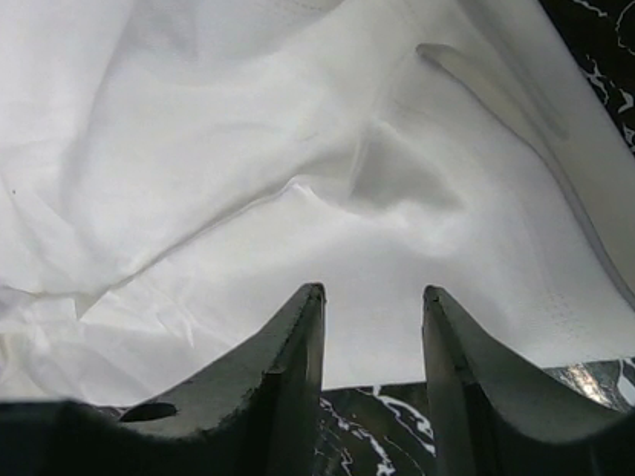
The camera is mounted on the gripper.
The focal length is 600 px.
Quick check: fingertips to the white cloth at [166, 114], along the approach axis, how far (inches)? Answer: Around 2.7 in.
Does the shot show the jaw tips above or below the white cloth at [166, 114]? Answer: Below.
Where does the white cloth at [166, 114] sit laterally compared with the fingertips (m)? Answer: 0.066 m to the left.
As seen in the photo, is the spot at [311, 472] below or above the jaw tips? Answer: Below.
